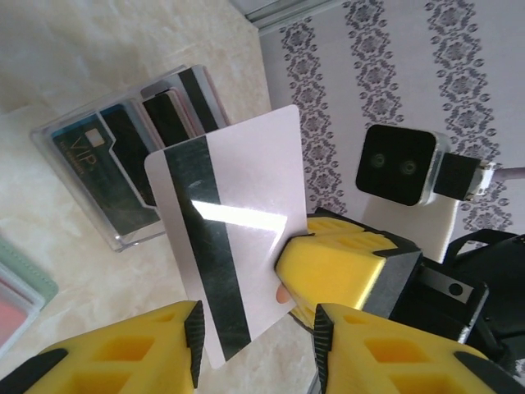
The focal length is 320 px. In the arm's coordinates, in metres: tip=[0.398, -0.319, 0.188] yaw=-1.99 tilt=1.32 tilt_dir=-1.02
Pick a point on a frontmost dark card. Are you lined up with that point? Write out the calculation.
Frontmost dark card: pixel (84, 143)
Where the gripper would land, going straight down: left of the picture
Offset right in the picture ≈ 0.021 m
Offset up in the picture ≈ 0.120 m
Picture right, in the arm's axes = (cos(yaw), sin(yaw)) = (cos(-1.99), sin(-1.99)) = (-0.407, -0.913)
Picture up, in the arm's axes = (-sin(yaw), cos(yaw)) = (0.913, -0.407)
Move = offset right · picture right + offset up · picture up = 0.021 · (-0.407, -0.913) + 0.120 · (0.913, -0.407) = (0.101, -0.068) m
Goal = tip + move = (0.398, -0.319) + (0.101, -0.068) = (0.499, -0.387) m
Length of the move = √(0.101² + (-0.068)²) = 0.122 m
Lined up (within 0.02 m)? 0.122 ≥ 0.02, so no
